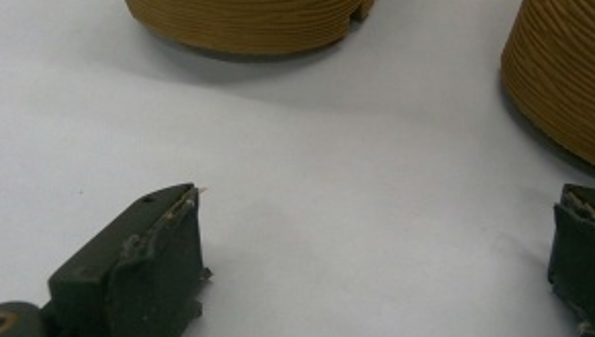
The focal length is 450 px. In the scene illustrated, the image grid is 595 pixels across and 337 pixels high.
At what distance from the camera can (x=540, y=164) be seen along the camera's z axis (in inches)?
4.59

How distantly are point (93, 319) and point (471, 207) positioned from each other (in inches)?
3.46

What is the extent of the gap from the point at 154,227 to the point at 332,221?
50mm

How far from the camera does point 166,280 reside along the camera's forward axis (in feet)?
0.245

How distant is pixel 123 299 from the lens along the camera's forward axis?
0.064 m

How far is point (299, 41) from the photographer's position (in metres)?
0.134

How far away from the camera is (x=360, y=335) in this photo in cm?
9.5

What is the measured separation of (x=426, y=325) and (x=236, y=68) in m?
0.096

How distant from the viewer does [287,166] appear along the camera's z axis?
0.122 m

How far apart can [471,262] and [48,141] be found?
0.119 m

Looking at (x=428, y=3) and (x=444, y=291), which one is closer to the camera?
(x=444, y=291)

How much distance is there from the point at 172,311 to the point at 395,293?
0.162 ft

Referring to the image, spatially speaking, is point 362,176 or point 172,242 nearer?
point 172,242

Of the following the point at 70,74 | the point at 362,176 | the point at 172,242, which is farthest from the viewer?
the point at 70,74

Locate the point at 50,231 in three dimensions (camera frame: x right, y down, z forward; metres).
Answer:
(-0.061, 0.016, 0.115)

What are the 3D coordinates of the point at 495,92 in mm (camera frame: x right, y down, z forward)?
(61, -23, 133)

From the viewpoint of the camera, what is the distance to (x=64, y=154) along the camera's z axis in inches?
5.09

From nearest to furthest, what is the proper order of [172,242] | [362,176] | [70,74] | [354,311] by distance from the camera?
[172,242] → [354,311] → [362,176] → [70,74]

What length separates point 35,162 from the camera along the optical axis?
0.128 meters

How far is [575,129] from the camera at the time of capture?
105 mm

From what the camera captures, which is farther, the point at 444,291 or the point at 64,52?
the point at 64,52

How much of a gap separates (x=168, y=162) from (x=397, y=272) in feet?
0.223

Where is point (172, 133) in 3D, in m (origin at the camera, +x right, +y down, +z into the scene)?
(-0.035, -0.010, 0.131)
